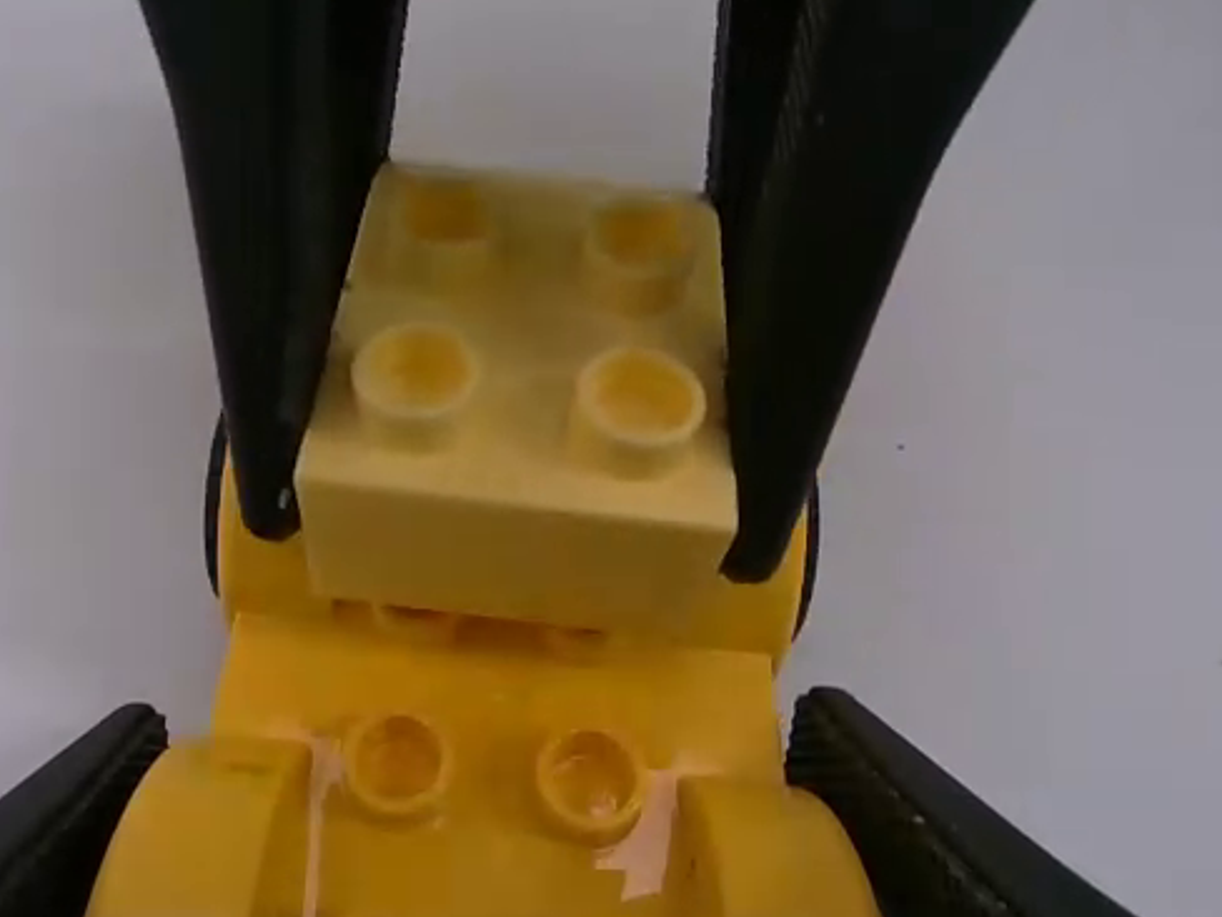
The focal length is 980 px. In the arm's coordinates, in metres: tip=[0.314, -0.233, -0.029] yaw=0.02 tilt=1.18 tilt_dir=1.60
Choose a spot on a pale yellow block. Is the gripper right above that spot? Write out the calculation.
Pale yellow block: pixel (514, 392)
Where the gripper would land: (477, 752)
Offset right in the picture: about 0.004 m
Offset up in the picture: about 0.014 m
Picture right, in the arm's axes = (cos(yaw), sin(yaw)) = (cos(0.02), sin(0.02)) = (1.000, 0.020)
Picture up, in the arm's axes = (-sin(yaw), cos(yaw)) = (-0.020, 1.000)
Move = offset right * picture right + offset up * picture up = 0.004 * (1.000, 0.020) + 0.014 * (-0.020, 1.000) = (0.004, 0.014) m
Goal = tip + move = (0.314, -0.233) + (0.004, 0.014) = (0.318, -0.219) m
Distance to move = sqrt(0.004^2 + 0.014^2) = 0.015 m
Lined up (within 0.02 m)? 0.015 < 0.02, so yes
